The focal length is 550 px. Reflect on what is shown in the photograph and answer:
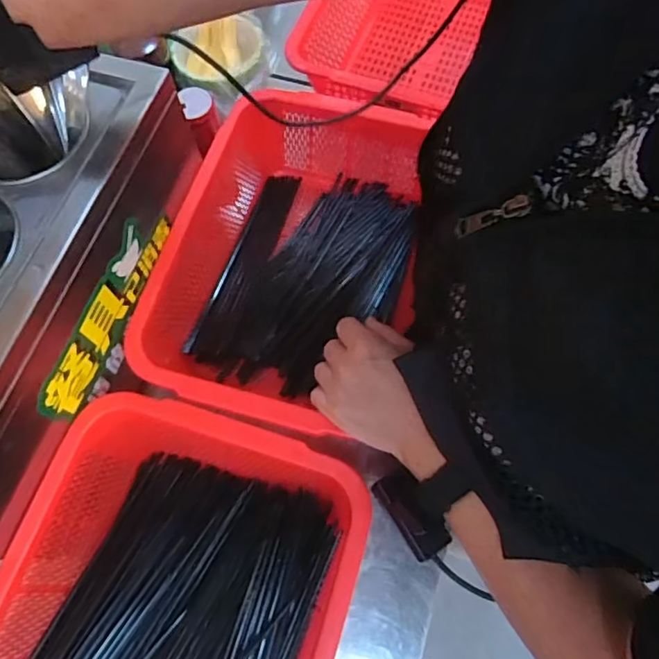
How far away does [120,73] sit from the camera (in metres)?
0.454

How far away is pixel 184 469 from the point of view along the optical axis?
20.94 inches

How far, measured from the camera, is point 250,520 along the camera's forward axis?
1.627ft

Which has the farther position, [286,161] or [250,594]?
[286,161]

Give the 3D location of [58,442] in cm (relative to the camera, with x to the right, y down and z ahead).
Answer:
(-22.3, 9.3, 45.1)

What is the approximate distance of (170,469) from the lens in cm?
53.4

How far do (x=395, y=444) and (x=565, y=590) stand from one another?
0.147 metres

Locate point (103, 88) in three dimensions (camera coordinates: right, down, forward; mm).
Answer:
(-187, -200, 455)

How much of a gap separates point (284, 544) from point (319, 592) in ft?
0.165

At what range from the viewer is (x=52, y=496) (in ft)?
1.507

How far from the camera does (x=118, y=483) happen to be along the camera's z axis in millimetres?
522

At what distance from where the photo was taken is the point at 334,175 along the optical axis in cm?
64.5

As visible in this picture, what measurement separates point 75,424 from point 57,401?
0.038 meters

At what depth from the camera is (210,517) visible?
50.4 centimetres

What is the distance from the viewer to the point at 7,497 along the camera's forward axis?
419 millimetres

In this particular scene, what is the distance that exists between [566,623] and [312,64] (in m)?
0.564

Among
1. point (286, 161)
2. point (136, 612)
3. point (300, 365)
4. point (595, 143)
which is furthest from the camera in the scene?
point (286, 161)

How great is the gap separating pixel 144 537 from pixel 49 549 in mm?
79

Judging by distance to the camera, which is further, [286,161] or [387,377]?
[286,161]

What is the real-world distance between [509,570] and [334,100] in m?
0.472

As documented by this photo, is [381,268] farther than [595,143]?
Yes

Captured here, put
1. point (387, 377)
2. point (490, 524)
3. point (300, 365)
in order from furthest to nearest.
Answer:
1. point (300, 365)
2. point (387, 377)
3. point (490, 524)

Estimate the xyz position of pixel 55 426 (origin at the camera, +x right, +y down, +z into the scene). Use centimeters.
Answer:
(-22.2, 7.9, 44.5)
